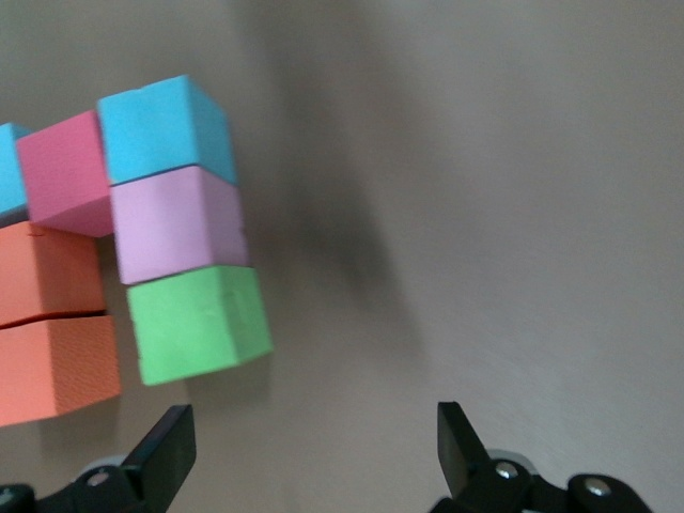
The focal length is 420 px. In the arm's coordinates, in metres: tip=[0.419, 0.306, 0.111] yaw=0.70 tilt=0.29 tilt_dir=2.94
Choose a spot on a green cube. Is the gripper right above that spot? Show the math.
Green cube: at (197, 326)
Where the gripper would land: (358, 365)
Error right in the picture ≈ -0.085 m
Error up in the picture ≈ 0.030 m
Picture right, in the arm's axes = (cos(yaw), sin(yaw)) = (cos(0.70), sin(0.70)) = (0.765, 0.644)
Picture up, in the arm's axes = (-sin(yaw), cos(yaw)) = (-0.644, 0.765)
Move = error right * picture right + error up * picture up = -0.085 * (0.765, 0.644) + 0.030 * (-0.644, 0.765) = (-0.084, -0.032) m
Goal = tip + move = (0.419, 0.306) + (-0.084, -0.032) = (0.335, 0.274) m
Distance to move = sqrt((-0.084)^2 + (-0.032)^2) = 0.090 m
Lined up (within 0.02 m)? 0.090 >= 0.02, so no
